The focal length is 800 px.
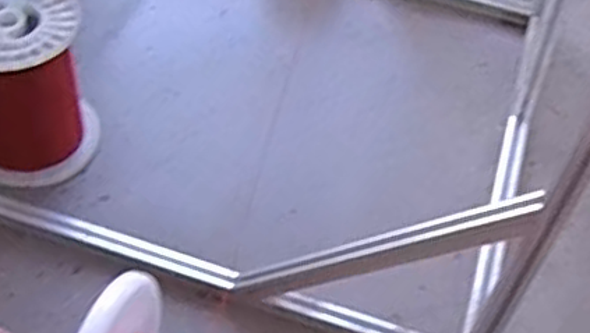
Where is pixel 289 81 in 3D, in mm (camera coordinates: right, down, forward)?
(-11, -151, 1440)

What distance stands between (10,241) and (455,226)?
64.0 centimetres

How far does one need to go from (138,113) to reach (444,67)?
1.833 feet

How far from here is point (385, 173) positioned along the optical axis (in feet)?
4.201

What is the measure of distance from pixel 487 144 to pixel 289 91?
352 millimetres

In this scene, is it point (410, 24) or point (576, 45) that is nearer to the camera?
point (576, 45)

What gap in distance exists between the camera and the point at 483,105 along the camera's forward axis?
4.564ft

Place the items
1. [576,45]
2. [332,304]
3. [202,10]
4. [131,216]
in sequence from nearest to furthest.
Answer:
[332,304] < [131,216] < [576,45] < [202,10]

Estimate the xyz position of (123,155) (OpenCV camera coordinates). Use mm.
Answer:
(-271, -17, 1249)

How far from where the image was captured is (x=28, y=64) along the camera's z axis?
3.438 feet

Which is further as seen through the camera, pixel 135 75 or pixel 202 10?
pixel 202 10

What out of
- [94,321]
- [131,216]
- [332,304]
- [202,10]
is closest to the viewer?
[94,321]

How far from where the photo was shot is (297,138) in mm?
1331

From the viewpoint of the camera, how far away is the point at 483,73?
145.3 centimetres

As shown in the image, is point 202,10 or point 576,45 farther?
point 202,10

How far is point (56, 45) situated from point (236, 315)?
44.2 centimetres

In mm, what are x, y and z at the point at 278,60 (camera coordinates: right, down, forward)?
(-32, -193, 1475)

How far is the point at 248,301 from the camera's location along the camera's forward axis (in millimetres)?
1070

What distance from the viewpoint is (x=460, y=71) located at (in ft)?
4.792

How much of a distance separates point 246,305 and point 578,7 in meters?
0.743

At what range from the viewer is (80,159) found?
1.224 m

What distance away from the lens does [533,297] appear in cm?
113.9

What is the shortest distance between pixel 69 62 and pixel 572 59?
0.799 metres
